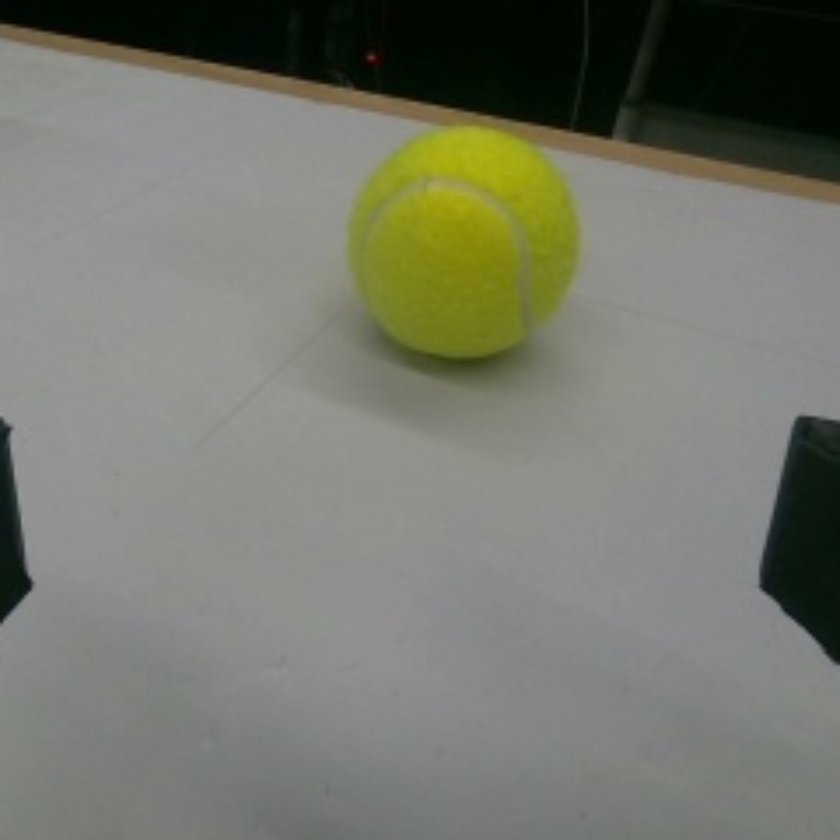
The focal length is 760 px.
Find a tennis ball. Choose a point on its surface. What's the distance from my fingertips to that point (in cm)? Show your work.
Where the fingertips would meet: pixel (388, 464), depth ≈ 11.2 cm
Tennis ball: pixel (467, 236), depth ≈ 19.6 cm
Forward = object depth − fingertip depth = 19.6 − 11.2 = 8.4 cm
Right of the fingertips ≈ 2.7 cm
Down from the fingertips ≈ -5.4 cm
Straight-line distance = √(forward² + right² + down²) = √(8.4² + 2.7² + (-5.4)²) = 10.3 cm
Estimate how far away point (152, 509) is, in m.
0.183
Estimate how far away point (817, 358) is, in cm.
24.7
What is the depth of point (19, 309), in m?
0.251
